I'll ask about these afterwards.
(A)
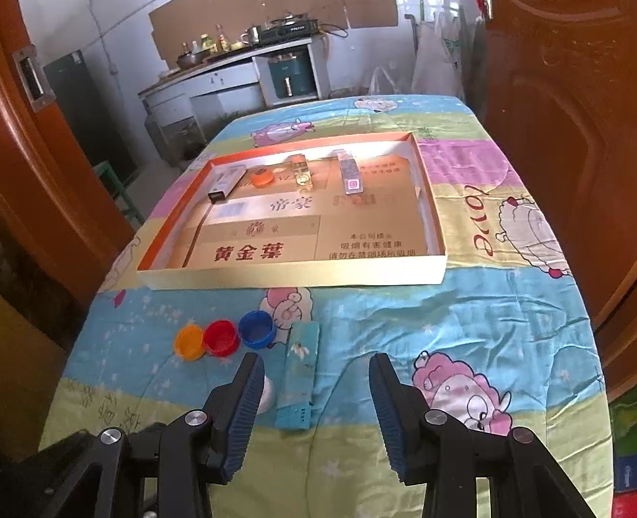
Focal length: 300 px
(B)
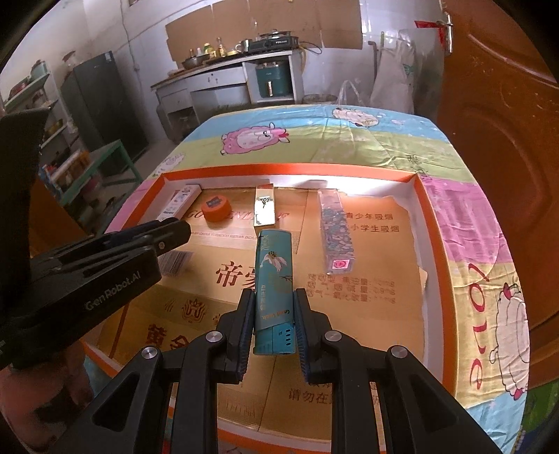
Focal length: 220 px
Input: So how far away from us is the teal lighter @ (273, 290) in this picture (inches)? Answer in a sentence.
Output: From the look of it, the teal lighter @ (273, 290) is 5 in from the camera.
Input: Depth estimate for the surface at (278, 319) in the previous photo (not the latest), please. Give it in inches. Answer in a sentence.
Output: The range from the camera to the surface at (278, 319) in the previous photo (not the latest) is 9 in.
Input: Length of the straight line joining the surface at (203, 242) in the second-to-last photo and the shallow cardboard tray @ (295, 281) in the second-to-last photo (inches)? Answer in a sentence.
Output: A string stretched from the surface at (203, 242) in the second-to-last photo to the shallow cardboard tray @ (295, 281) in the second-to-last photo would measure 6 in.
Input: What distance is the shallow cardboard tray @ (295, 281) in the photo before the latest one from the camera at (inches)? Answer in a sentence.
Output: The range from the camera to the shallow cardboard tray @ (295, 281) in the photo before the latest one is 10 in.
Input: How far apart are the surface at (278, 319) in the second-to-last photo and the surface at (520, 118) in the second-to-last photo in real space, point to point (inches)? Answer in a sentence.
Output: The segment joining the surface at (278, 319) in the second-to-last photo and the surface at (520, 118) in the second-to-last photo has a length of 34 in.
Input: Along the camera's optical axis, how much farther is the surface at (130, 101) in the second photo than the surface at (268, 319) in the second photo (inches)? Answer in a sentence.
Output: The surface at (130, 101) in the second photo is farther from the camera than the surface at (268, 319) in the second photo by 64 in.
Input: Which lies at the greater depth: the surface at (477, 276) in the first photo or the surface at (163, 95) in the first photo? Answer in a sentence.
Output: Given the surface at (477, 276) in the first photo and the surface at (163, 95) in the first photo, the farther one from the lens is the surface at (163, 95) in the first photo.
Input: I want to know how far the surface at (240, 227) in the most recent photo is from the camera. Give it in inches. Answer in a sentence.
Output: The camera is separated from the surface at (240, 227) in the most recent photo by 8 in.
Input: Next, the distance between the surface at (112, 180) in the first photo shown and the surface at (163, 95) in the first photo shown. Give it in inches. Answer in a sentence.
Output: From the surface at (112, 180) in the first photo shown to the surface at (163, 95) in the first photo shown it is 28 in.
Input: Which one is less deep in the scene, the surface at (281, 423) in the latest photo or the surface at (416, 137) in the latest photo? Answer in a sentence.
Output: Of the surface at (416, 137) in the latest photo and the surface at (281, 423) in the latest photo, the one nearer the lens is the surface at (281, 423) in the latest photo.
